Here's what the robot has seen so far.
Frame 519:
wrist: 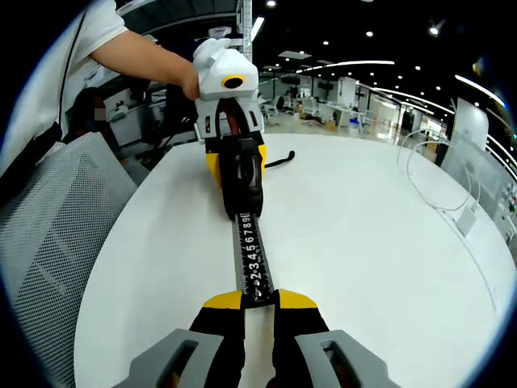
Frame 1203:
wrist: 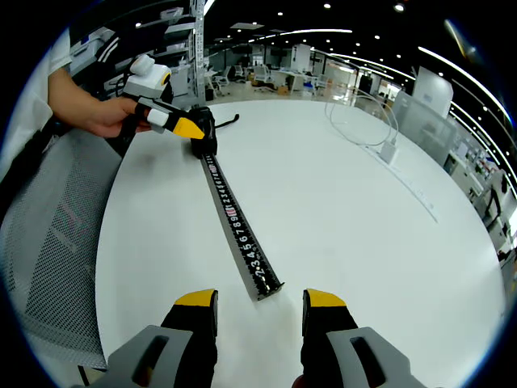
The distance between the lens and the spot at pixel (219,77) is 366.3 centimetres.
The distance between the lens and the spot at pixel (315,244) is 18.7 centimetres.
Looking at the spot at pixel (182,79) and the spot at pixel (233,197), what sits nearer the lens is the spot at pixel (233,197).
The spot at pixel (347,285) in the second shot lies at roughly 15.3 centimetres from the camera.
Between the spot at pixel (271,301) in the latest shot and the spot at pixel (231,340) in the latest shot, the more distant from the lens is the spot at pixel (271,301) in the latest shot.
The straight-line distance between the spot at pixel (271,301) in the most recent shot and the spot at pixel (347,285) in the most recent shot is 8.3 centimetres.
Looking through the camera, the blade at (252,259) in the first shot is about 13.5 centimetres away.
